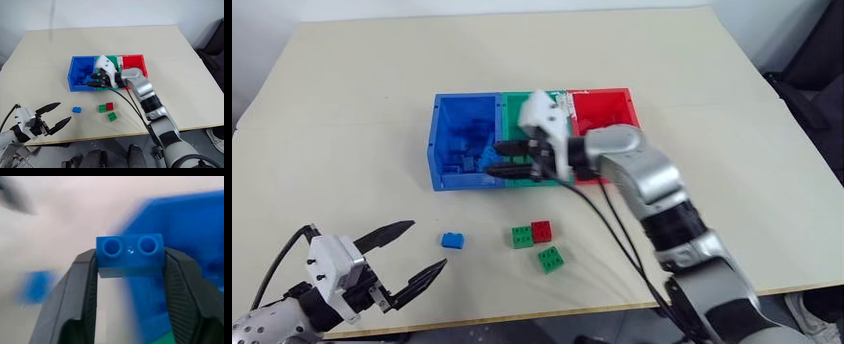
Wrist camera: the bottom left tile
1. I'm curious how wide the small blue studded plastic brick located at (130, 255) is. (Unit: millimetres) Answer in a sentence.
That'd be about 31 mm.
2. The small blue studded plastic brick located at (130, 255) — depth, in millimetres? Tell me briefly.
92 mm.
